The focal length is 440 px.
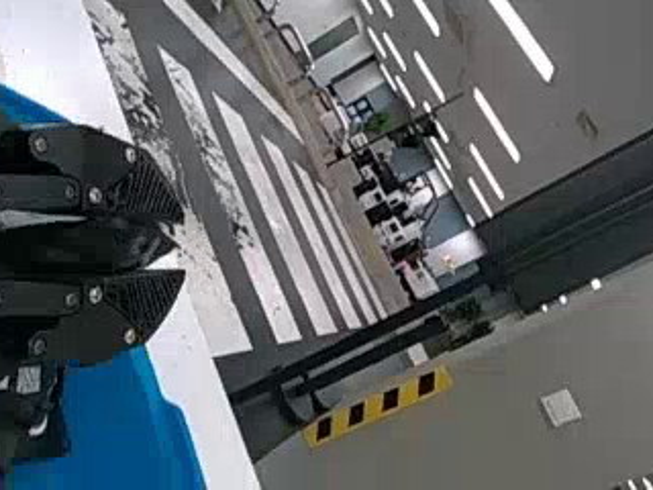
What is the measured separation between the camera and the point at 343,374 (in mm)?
2271

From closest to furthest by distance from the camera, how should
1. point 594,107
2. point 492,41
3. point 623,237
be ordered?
point 623,237, point 594,107, point 492,41

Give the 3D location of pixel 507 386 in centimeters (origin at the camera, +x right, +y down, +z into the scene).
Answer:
(81.7, 64.3, 200.7)

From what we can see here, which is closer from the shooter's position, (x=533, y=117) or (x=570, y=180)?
(x=570, y=180)

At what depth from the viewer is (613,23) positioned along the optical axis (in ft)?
9.60

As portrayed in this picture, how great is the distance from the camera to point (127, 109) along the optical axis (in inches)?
86.49

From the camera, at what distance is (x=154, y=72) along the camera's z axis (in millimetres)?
2741

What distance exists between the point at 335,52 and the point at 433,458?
6815 millimetres

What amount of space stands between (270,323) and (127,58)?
1.71 metres

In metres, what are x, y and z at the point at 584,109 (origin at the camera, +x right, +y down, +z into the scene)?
(2.235, -1.177, 3.824)

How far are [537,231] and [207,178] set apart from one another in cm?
193.2

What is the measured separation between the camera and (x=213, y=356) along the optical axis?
1.86 metres

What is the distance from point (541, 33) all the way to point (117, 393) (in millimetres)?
4576

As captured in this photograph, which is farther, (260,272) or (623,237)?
(260,272)

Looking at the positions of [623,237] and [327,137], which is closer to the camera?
[623,237]

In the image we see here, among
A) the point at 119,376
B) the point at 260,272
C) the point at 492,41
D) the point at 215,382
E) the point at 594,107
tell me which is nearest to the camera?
the point at 119,376

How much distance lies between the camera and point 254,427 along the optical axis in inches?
74.26

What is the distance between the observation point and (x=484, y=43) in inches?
205.13

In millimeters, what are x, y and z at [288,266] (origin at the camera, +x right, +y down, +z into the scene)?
(-280, 158, 3275)

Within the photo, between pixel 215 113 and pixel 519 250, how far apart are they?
9.081ft

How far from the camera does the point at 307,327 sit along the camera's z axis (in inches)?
119.17

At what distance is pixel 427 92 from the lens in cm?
731.3

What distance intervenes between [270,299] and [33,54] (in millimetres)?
2309
